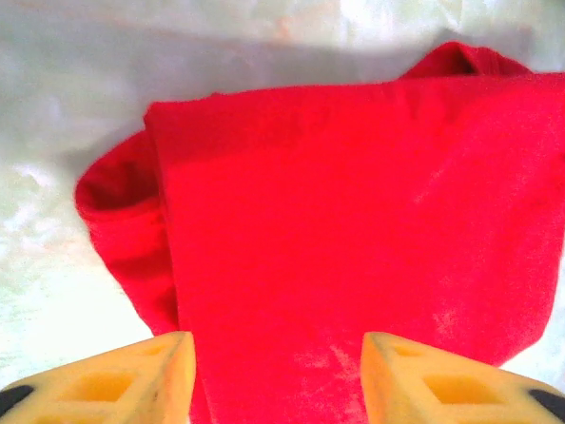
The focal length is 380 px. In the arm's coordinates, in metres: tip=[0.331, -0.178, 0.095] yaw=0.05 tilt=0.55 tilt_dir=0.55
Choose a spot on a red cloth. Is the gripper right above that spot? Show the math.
Red cloth: pixel (322, 215)
Going straight down, the gripper lands at: (210, 258)
Offset right in the picture: about 0.046 m
Offset up in the picture: about 0.013 m
Picture right, in the arm's axes = (cos(yaw), sin(yaw)) = (cos(0.05), sin(0.05)) = (0.999, 0.050)
Picture up, in the arm's axes = (-sin(yaw), cos(yaw)) = (-0.050, 0.999)
Move = offset right * picture right + offset up * picture up = 0.046 * (0.999, 0.050) + 0.013 * (-0.050, 0.999) = (0.045, 0.015) m
Target = tip + move = (0.331, -0.178) + (0.045, 0.015) = (0.376, -0.163) m
Length of the move = sqrt(0.045^2 + 0.015^2) = 0.047 m
Lined up (within 0.02 m)? 0.047 >= 0.02, so no
